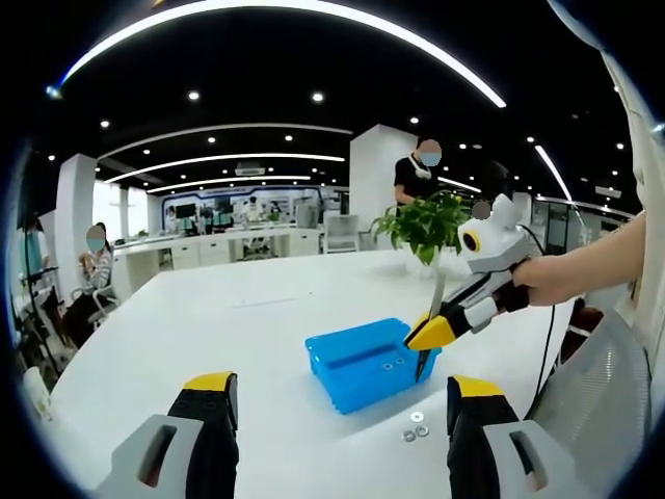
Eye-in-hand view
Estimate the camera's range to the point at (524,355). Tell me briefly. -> Its depth is about 0.30 m.
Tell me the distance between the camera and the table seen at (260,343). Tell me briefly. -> 0.38 m from the camera.
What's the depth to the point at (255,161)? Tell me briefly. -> Approximately 4.79 m.
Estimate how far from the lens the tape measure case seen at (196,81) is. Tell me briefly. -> I can't see the tape measure case here.
